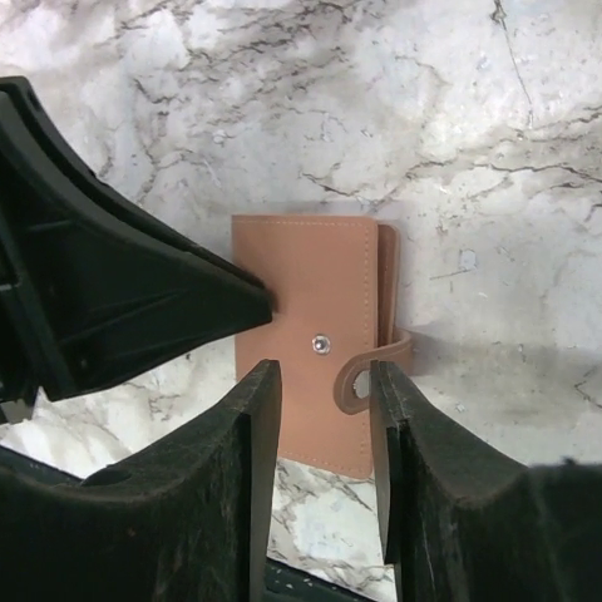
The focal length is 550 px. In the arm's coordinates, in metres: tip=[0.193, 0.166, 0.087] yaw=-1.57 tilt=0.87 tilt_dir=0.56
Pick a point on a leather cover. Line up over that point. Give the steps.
Leather cover: at (322, 260)
Spot straight below the gripper: (435, 323)
Offset right in the image ≈ -0.040 m
Offset up in the image ≈ 0.024 m
Image right, in the arm's axes = (cos(yaw), sin(yaw)) = (cos(-1.57), sin(-1.57)) = (0.001, -1.000)
Image up, in the arm's axes = (-sin(yaw), cos(yaw)) = (1.000, 0.001)
Move = offset right × image right + offset up × image up = -0.040 × (0.001, -1.000) + 0.024 × (1.000, 0.001) = (0.024, 0.040) m
Goal = tip + move = (0.193, 0.166) + (0.024, 0.040) = (0.217, 0.206) m
Length of the move = √(0.024² + 0.040²) = 0.047 m
Lined up to begin with (within 0.02 m)? 0.047 ≥ 0.02, so no
